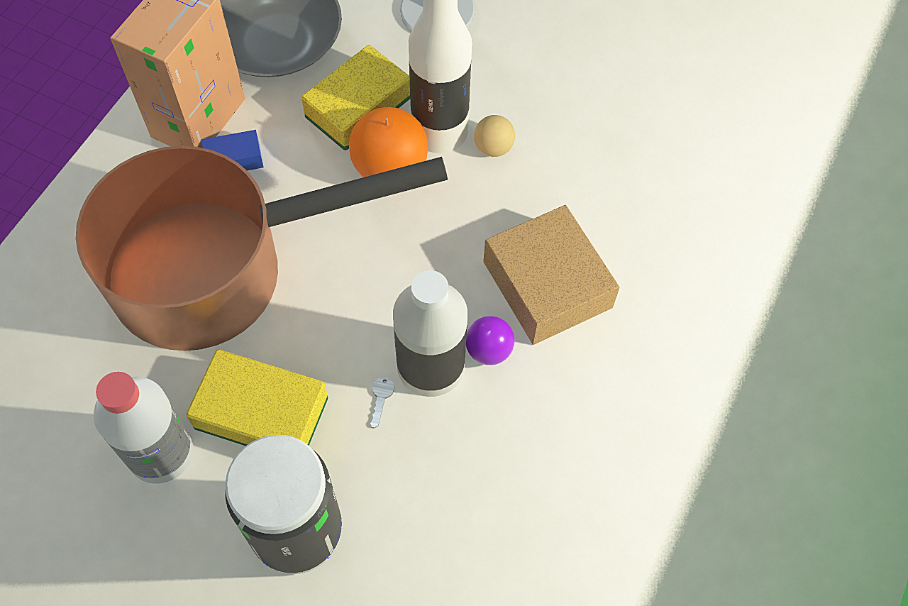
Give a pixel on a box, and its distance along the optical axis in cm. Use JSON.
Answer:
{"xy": [550, 274], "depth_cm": 97.9}

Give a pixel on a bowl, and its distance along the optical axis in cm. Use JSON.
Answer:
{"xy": [280, 33], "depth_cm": 115.8}

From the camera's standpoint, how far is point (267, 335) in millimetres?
996

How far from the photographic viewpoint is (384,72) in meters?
1.10

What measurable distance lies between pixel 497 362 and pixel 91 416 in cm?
37.5

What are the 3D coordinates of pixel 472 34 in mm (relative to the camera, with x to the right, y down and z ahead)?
(21, -300, 1167)

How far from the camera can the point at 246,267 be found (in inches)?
36.23

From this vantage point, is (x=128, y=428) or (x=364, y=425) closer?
(x=128, y=428)

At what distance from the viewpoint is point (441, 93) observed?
100.5 cm

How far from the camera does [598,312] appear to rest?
3.297ft

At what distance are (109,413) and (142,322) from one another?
0.14 meters

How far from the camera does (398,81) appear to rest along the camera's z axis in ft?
3.58

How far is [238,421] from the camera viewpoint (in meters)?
0.92

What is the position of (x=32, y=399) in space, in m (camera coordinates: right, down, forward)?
(-0.388, 0.089, 0.963)

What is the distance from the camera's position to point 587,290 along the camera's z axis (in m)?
0.97

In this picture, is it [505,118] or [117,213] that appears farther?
[505,118]

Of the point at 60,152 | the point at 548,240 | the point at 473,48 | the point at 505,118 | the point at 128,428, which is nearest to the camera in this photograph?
the point at 128,428

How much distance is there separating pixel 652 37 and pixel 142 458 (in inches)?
27.90

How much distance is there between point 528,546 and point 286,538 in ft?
0.75
